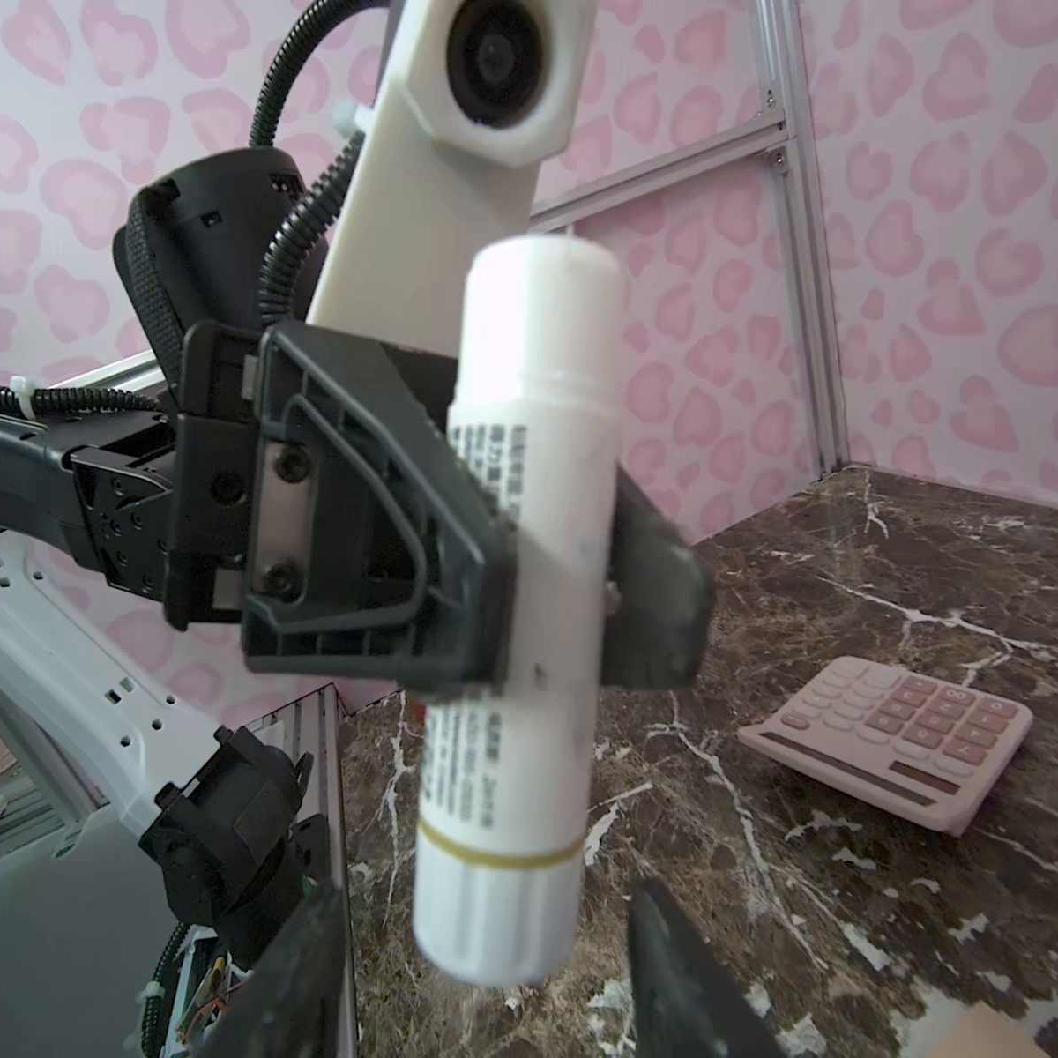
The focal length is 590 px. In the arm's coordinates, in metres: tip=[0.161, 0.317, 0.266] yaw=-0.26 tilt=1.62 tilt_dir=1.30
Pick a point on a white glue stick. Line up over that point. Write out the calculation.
White glue stick: at (537, 398)
Where the gripper would land: (476, 869)
Error right in the image: about 0.031 m
Error up in the image: about 0.010 m
Image right, in the arm's axes = (cos(yaw), sin(yaw)) = (cos(-0.26), sin(-0.26)) = (0.966, -0.257)
Image up, in the arm's axes = (-sin(yaw), cos(yaw)) = (0.257, 0.966)
Move = error right * image right + error up * image up = 0.031 * (0.966, -0.257) + 0.010 * (0.257, 0.966) = (0.033, 0.002) m
New position = tip + move = (0.161, 0.317) + (0.033, 0.002) = (0.194, 0.319) m
Length of the move = sqrt(0.033^2 + 0.002^2) = 0.033 m
Lined up before moving (within 0.02 m)? 0.033 >= 0.02, so no
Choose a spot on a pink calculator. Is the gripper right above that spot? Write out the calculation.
Pink calculator: at (907, 740)
Where the gripper would land: (476, 869)
Error right in the image: about 0.193 m
Error up in the image: about 0.221 m
Image right, in the arm's axes = (cos(yaw), sin(yaw)) = (cos(-0.26), sin(-0.26)) = (0.966, -0.257)
Image up, in the arm's axes = (-sin(yaw), cos(yaw)) = (0.257, 0.966)
Move = error right * image right + error up * image up = 0.193 * (0.966, -0.257) + 0.221 * (0.257, 0.966) = (0.243, 0.164) m
New position = tip + move = (0.161, 0.317) + (0.243, 0.164) = (0.404, 0.481) m
Length of the move = sqrt(0.243^2 + 0.164^2) = 0.293 m
Lined up (within 0.02 m)? 0.293 >= 0.02, so no
